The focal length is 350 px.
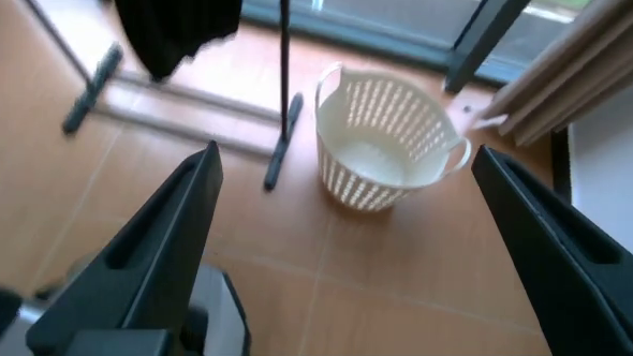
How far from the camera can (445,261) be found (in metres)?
1.18

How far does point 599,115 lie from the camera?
128.0cm

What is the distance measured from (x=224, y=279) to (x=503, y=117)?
1.36 meters

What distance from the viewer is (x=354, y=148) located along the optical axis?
1402 mm

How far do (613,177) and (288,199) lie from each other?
1.08 meters

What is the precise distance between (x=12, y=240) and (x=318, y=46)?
1.31m

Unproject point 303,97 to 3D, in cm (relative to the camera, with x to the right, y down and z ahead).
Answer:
(-5.1, -33.6, 145.9)

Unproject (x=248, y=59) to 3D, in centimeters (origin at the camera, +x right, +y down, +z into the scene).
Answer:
(-27.4, -48.2, 142.6)

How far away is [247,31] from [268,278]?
3.412 feet

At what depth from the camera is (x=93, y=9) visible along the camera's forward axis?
148.8 cm

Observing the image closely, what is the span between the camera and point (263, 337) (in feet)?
3.47

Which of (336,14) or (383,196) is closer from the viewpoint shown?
(383,196)

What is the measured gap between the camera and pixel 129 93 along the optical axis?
1.38m

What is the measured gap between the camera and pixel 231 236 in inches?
45.06

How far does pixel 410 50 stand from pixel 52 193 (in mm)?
1491

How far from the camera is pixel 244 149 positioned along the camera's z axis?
1270 mm

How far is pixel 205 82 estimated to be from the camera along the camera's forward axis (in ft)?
4.58

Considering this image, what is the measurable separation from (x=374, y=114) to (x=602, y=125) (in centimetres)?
83.5

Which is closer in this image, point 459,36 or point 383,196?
point 383,196

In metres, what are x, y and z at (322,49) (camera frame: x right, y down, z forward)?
(0.032, -0.574, 1.564)
